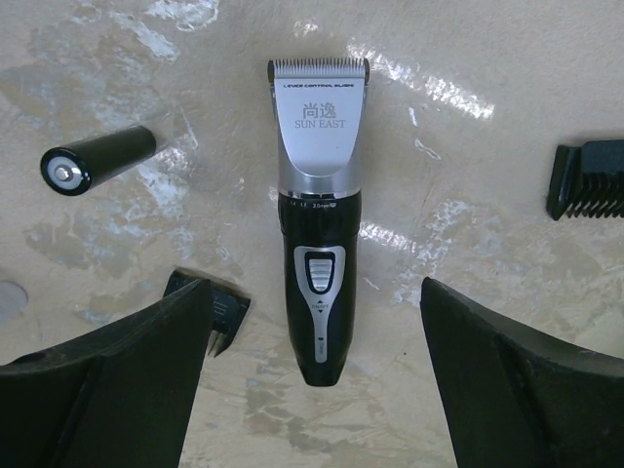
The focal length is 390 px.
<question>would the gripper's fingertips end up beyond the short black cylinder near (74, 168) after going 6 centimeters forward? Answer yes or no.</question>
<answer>yes</answer>
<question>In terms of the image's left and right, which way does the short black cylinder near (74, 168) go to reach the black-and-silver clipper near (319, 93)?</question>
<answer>right</answer>
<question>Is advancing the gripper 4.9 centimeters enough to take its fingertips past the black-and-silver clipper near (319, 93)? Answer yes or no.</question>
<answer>no</answer>
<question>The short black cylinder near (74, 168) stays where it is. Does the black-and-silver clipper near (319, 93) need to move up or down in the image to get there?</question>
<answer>down</answer>
